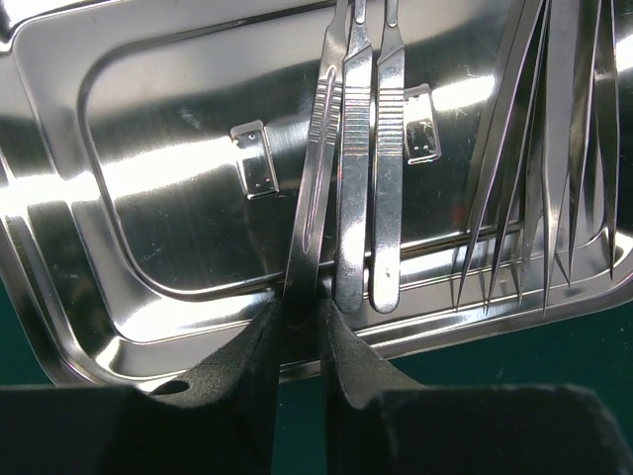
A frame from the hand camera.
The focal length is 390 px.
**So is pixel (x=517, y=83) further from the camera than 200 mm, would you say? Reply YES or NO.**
NO

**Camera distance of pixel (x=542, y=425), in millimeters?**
32 mm

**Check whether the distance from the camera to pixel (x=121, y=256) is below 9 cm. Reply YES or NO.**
NO

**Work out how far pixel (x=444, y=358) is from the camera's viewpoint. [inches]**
6.3 in

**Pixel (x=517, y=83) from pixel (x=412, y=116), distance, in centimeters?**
3.9 cm

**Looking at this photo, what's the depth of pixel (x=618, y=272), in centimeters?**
15.3 cm

